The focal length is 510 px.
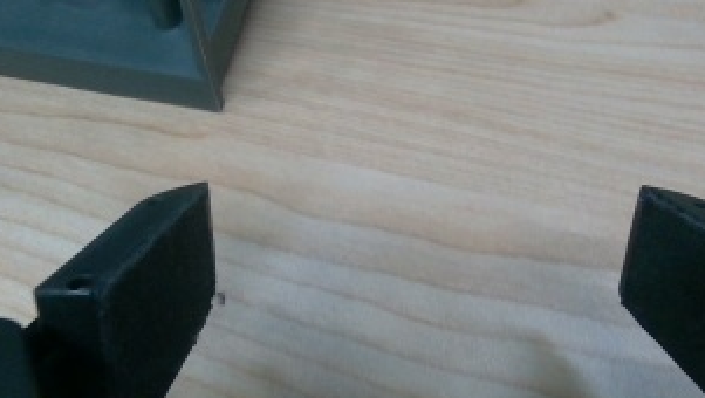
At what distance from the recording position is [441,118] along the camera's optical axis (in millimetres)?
155

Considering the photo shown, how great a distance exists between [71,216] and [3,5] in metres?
0.08

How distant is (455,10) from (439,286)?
114 millimetres

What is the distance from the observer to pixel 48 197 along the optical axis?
0.14 m

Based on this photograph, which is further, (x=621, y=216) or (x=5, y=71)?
(x=5, y=71)

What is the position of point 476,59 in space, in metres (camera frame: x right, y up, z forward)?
(0.042, 0.047, 0.170)

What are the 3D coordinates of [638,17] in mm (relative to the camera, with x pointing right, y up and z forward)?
(106, 67, 183)

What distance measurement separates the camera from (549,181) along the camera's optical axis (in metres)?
0.14

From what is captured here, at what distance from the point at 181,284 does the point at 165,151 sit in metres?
0.08

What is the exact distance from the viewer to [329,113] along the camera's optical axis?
0.515ft

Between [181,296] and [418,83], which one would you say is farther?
[418,83]

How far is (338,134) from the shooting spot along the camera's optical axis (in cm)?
15.2

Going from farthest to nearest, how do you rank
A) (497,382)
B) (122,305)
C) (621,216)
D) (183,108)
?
(183,108) → (621,216) → (497,382) → (122,305)

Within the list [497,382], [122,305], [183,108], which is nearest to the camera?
[122,305]

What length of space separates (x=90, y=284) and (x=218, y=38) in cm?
11.0

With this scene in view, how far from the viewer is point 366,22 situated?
7.23 inches

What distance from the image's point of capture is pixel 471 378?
10.9 centimetres

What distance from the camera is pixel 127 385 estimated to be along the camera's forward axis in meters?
0.07

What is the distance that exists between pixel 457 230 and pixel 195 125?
8.4 cm

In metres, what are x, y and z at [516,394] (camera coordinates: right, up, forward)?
(0.035, -0.041, 0.107)

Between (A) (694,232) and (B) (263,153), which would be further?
(B) (263,153)

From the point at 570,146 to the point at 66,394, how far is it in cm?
13.6

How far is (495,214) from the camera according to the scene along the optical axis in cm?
13.4
